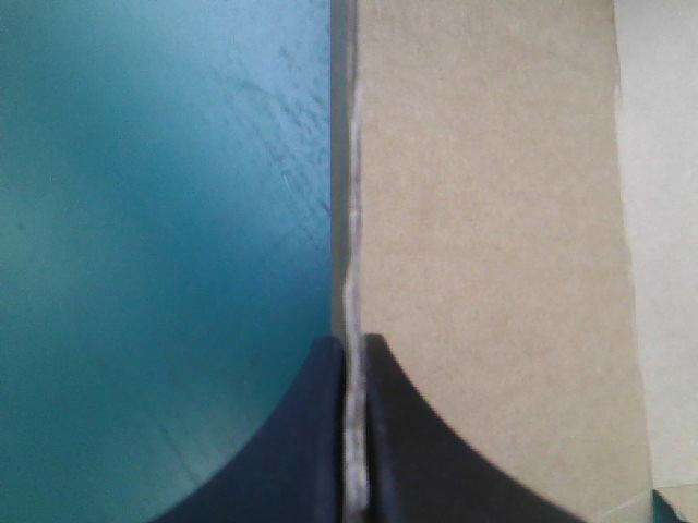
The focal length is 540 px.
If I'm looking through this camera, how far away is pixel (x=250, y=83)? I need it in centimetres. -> 28.9 cm.
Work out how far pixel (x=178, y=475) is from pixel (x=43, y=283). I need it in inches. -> 4.7 in.
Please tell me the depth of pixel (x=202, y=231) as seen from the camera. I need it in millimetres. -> 280 mm.
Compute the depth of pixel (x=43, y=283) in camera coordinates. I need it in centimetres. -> 27.8 cm.
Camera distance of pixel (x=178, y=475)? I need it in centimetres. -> 26.9 cm.
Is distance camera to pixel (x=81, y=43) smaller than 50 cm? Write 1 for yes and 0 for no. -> 1
